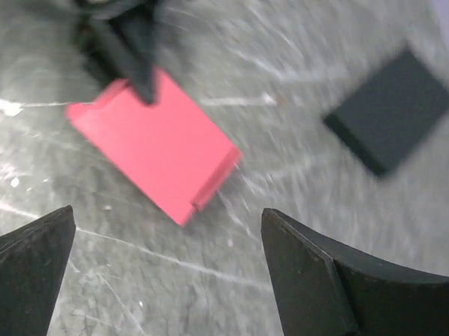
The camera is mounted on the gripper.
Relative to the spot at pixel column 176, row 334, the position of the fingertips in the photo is higher.
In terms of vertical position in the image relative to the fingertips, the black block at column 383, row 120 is further up.
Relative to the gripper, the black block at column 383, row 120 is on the right.
